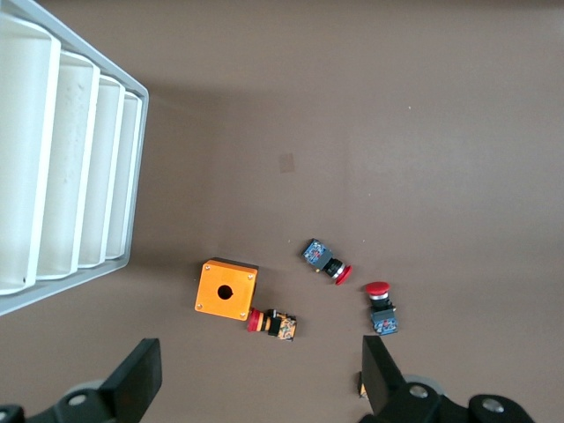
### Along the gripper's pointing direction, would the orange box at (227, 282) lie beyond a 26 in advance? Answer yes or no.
No.

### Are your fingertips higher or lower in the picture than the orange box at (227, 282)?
In the picture, the fingertips appear lower than the orange box at (227, 282).

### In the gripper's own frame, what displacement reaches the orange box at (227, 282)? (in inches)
Shift 2.9 in to the left, 2.5 in down and 12.8 in forward.

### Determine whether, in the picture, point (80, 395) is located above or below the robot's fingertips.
In the picture, point (80, 395) is below the robot's fingertips.

